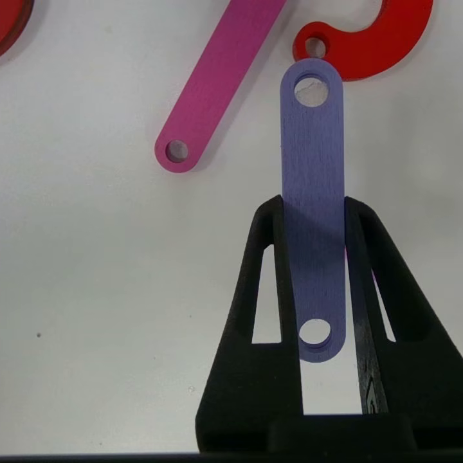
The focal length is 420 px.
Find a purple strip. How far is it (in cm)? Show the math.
Pixel: (312, 161)
Opposite edges: (283, 210), (344, 209)
Size in pixels = sqrt((344 - 283)^2 + (210 - 209)^2) = 61 px
True size: about 1.8 cm
Depth = focal length * true size / size in pixels = 420 * 1.8 / 61 = 12.4 cm
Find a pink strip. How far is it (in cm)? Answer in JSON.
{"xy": [218, 77], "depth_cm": 16.2}
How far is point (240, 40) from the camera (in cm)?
16.0
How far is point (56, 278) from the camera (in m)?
0.17
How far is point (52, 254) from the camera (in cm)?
17.1
